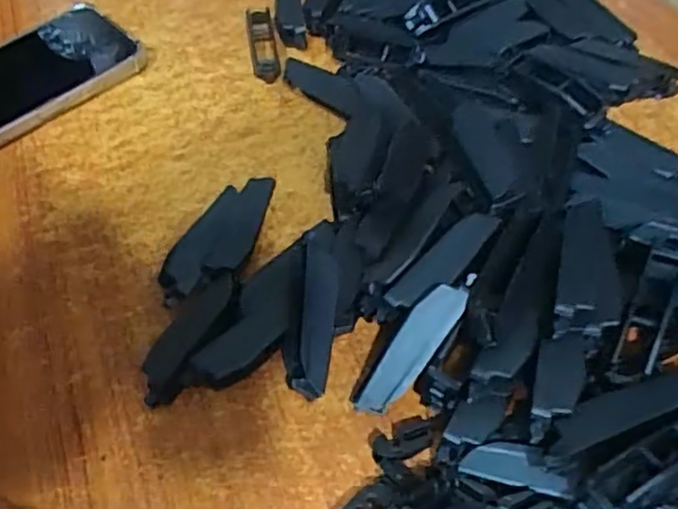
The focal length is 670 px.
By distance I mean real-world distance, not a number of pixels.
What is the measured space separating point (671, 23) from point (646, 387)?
0.995 ft

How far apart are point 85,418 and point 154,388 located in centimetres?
3.7

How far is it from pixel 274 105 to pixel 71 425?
0.231 meters

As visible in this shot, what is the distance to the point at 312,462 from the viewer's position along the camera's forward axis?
0.281m

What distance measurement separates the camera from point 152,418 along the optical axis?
0.294m

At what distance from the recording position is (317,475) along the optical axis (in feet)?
0.912

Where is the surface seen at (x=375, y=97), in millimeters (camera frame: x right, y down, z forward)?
(19, -86, 375)

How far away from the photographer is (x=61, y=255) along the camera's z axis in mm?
350

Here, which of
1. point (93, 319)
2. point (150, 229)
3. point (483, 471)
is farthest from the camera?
point (150, 229)

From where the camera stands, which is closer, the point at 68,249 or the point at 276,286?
the point at 276,286

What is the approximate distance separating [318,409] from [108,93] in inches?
10.21

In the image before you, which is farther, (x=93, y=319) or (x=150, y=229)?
(x=150, y=229)

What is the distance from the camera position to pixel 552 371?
0.278m

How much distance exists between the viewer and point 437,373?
28.1cm

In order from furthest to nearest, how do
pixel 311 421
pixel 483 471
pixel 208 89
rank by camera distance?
1. pixel 208 89
2. pixel 311 421
3. pixel 483 471

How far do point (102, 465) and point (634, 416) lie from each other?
0.720 ft

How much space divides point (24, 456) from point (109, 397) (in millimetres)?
44

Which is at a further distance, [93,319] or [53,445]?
[93,319]

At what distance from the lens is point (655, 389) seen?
269mm

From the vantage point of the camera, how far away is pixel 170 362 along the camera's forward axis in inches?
11.44

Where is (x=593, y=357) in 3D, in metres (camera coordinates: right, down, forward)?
(0.105, 0.043, 0.281)

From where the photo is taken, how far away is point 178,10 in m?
0.482

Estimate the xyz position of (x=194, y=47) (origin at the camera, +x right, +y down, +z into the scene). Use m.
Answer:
(-0.100, -0.141, 0.460)
